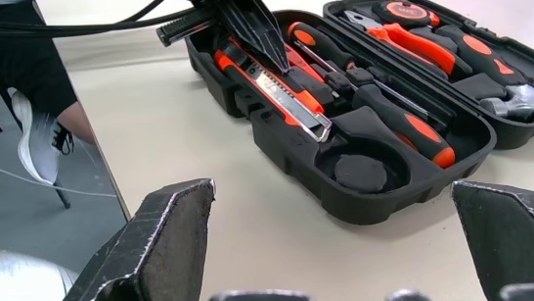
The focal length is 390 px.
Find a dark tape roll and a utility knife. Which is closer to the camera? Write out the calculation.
Dark tape roll: at (360, 171), depth ≈ 24.0 cm
Utility knife: at (279, 94), depth ≈ 27.4 cm
Depths: 24.0 < 27.4
Closer: dark tape roll
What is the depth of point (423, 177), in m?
0.229
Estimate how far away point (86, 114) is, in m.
0.280
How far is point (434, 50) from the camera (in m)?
0.340
